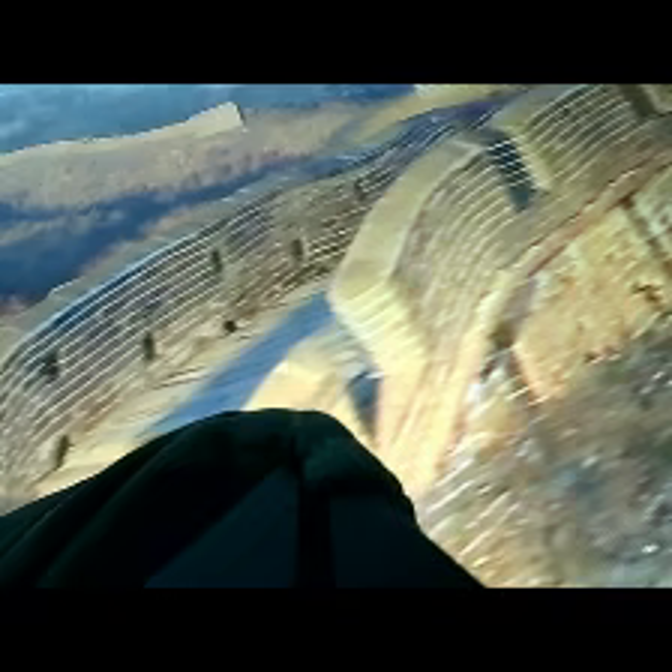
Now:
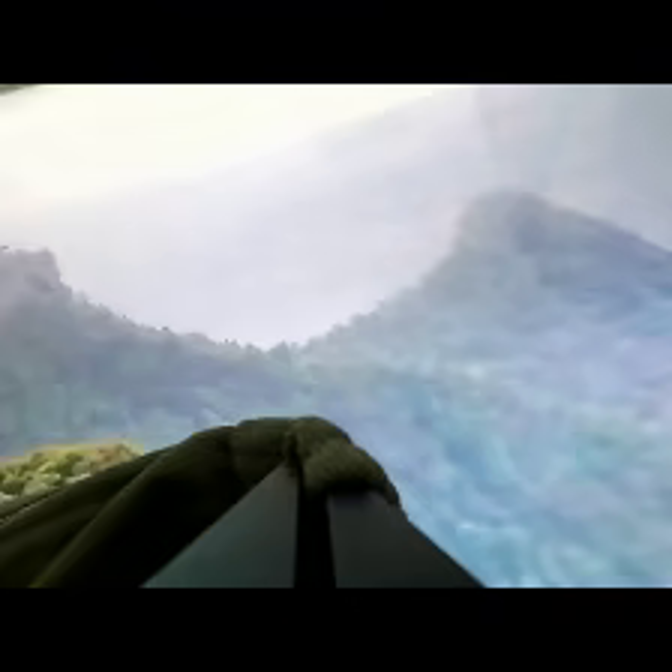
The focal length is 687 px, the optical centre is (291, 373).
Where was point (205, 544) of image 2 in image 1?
on the gripper
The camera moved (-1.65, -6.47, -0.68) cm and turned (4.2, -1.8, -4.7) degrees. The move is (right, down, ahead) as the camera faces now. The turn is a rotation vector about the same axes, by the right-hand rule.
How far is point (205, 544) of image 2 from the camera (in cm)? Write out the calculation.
In image 1: it moves with the camera, so can't triangulate
Depth by eye ~ 13.6 cm
